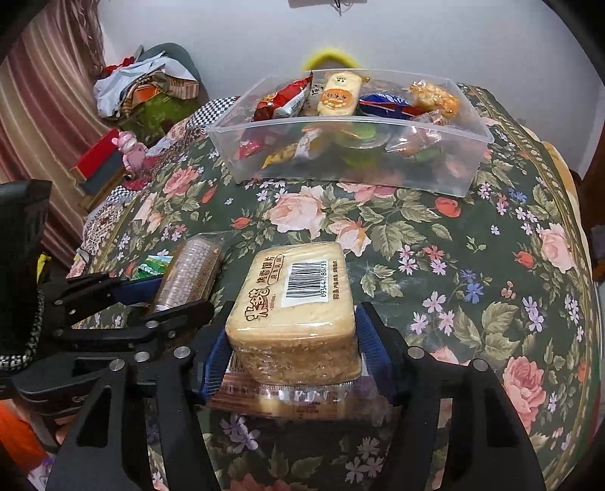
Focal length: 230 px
- If the two were slid sideways, each keeping its distance from the camera, until they overlapped in the picture, which of the pink toy or the barcode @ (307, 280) would be on top?
= the barcode
- If my eyes are on the barcode and I'm where the camera is, should I glance left or right to spot the pink toy?
= left
- Should the operator aim the camera further right or left to frame the pink toy in the middle?
= left
- If the rule is 'grab the barcode unless it is farther from the camera than the pink toy', should the barcode be grabbed?
= yes
